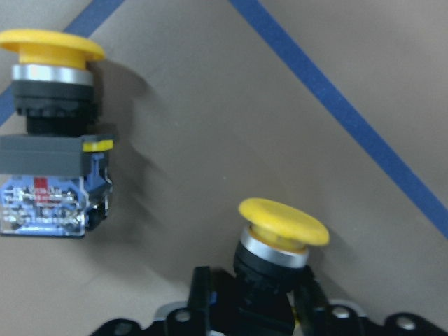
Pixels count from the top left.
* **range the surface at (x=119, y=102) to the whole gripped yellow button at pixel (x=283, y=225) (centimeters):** 9.4
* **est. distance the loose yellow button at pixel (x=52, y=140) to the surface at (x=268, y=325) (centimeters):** 11.2
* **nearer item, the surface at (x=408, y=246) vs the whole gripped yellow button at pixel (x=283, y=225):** whole gripped yellow button at pixel (x=283, y=225)
